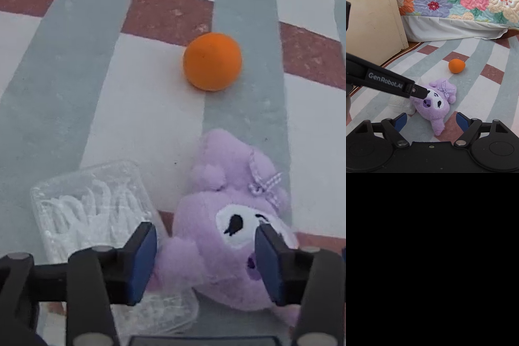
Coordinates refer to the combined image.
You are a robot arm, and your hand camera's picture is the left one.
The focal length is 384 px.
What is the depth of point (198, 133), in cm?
25.2
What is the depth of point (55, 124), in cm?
22.6
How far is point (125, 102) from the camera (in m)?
0.249
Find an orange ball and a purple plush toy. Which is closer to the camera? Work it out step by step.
Orange ball: at (212, 62), depth ≈ 25.0 cm
Purple plush toy: at (228, 236), depth ≈ 16.0 cm
Comparison: 16.0 < 25.0
Answer: purple plush toy
